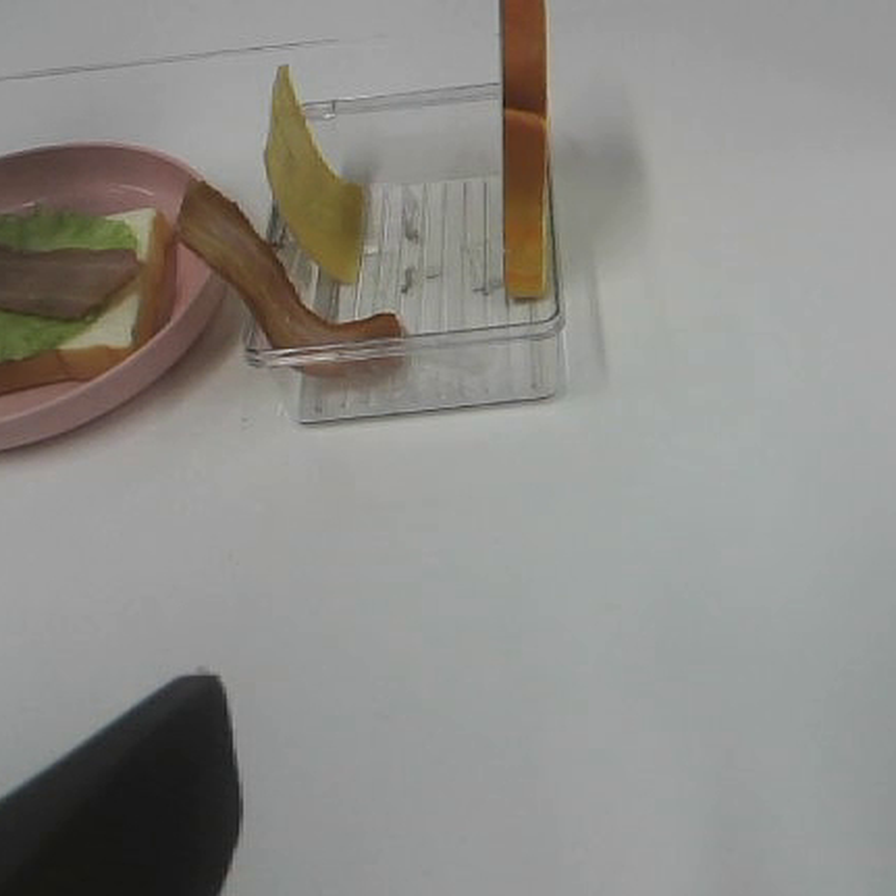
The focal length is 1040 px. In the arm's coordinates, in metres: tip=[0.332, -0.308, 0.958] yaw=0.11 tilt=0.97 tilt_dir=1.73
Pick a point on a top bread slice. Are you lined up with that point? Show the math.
Top bread slice: at (138, 310)
Spot straight below the gripper: below the picture
Offset right in the picture: about -0.218 m
Offset up in the picture: about 0.292 m
Picture right, in the arm's axes = (cos(yaw), sin(yaw)) = (cos(0.11), sin(0.11)) = (0.994, 0.110)
Picture up, in the arm's axes = (-sin(yaw), cos(yaw)) = (-0.110, 0.994)
Move = offset right * picture right + offset up * picture up = -0.218 * (0.994, 0.110) + 0.292 * (-0.110, 0.994) = (-0.249, 0.266) m
Goal = tip + move = (0.332, -0.308) + (-0.249, 0.266) = (0.083, -0.042) m
Length of the move = sqrt((-0.249)^2 + 0.266^2) = 0.364 m
Lined up (within 0.02 m)? 0.364 >= 0.02, so no
